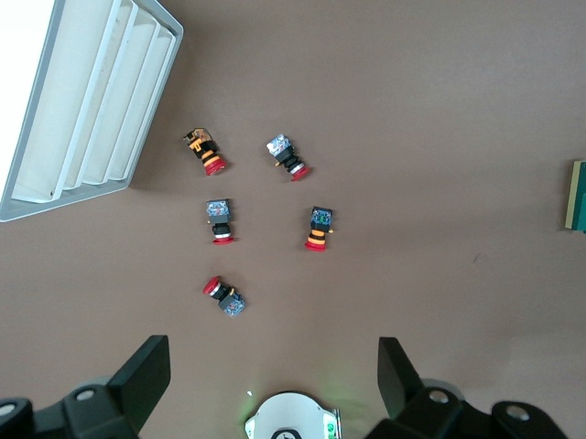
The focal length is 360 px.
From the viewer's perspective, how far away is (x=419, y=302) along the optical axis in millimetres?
684

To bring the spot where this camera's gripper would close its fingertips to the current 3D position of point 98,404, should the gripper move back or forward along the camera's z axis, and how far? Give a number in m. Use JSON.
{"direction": "back", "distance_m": 0.062}

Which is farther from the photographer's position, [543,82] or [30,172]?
[543,82]

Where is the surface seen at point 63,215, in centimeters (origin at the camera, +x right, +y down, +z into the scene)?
(-42.5, -1.5, 64.4)

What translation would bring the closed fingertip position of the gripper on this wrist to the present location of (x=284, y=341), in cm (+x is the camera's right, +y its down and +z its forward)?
(-1.3, 17.2, 53.9)

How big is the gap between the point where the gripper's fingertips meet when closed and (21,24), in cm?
36.5

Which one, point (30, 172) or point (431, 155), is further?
point (431, 155)

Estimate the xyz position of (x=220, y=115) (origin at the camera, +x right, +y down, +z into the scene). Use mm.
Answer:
(-129, -184, 605)

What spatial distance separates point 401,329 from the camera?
0.697 m

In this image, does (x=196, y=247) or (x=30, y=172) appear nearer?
(x=30, y=172)

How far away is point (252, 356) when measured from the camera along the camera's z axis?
0.710 metres

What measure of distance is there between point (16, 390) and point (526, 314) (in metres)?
1.042

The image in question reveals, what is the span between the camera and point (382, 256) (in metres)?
0.663

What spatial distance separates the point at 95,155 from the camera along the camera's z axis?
0.495 meters

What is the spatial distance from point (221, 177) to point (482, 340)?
599mm

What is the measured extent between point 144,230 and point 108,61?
31.5 centimetres

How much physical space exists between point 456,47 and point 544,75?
159 mm

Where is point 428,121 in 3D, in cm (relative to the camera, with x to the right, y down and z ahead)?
(22.9, -17.6, 60.8)

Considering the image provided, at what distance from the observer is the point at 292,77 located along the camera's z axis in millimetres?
591

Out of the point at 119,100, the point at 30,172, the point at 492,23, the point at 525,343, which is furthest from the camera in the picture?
the point at 525,343

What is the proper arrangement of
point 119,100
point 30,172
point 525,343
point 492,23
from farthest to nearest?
point 525,343 → point 492,23 → point 119,100 → point 30,172

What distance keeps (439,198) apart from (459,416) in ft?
1.934

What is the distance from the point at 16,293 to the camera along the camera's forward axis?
26.73 inches

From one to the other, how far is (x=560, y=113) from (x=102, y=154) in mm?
747

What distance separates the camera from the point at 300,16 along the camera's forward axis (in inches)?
22.43

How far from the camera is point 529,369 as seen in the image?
718mm

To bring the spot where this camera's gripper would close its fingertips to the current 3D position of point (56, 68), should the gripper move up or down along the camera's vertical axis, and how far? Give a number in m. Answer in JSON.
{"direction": "up", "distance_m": 0.214}
